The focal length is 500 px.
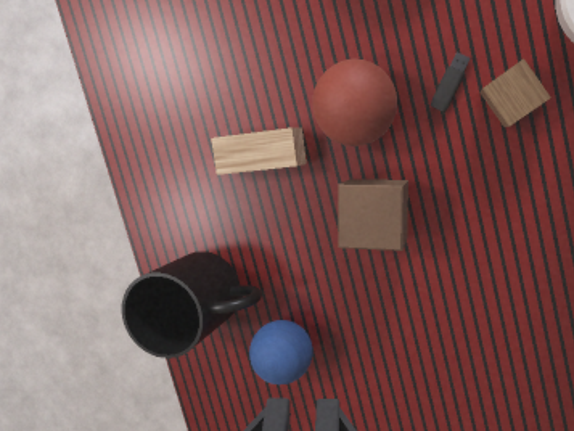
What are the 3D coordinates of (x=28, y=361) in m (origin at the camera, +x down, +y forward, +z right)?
(0.411, 1.483, -0.722)

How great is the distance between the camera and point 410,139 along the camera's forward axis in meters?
0.415

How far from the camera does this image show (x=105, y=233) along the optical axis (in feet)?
4.383

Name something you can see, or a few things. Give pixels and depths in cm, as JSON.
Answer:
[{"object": "block", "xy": [259, 150], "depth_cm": 42.7}, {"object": "mug", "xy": [172, 309], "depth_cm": 49.7}, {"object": "cube", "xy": [372, 214], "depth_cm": 38.3}, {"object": "ball", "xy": [354, 102], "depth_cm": 36.0}, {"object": "plug", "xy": [451, 82], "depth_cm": 39.0}]

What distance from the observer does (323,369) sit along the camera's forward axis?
473mm

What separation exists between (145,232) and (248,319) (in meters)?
0.133

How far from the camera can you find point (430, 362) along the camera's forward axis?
0.439m

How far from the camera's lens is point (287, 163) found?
1.382 ft

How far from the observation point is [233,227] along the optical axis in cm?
47.9

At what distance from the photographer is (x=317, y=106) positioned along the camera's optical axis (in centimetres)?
37.9

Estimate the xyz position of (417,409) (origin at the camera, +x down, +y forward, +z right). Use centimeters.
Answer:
(18.0, 45.0, 12.1)

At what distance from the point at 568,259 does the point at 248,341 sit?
0.988 feet

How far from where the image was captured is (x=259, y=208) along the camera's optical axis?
1.533ft
